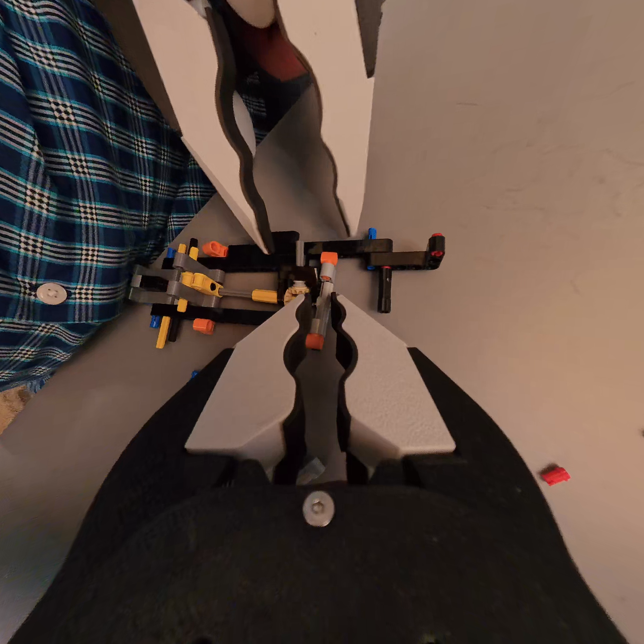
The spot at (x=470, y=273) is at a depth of 14.7 centimetres.
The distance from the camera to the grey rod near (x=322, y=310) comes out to 14.9 centimetres.
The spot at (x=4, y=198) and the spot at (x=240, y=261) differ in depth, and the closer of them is the spot at (x=4, y=198).
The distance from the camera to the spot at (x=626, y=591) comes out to 11.9 centimetres.
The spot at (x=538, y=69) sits 14.9 centimetres from the camera.
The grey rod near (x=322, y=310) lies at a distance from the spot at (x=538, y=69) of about 17.9 centimetres.
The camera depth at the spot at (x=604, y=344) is 13.0 centimetres.
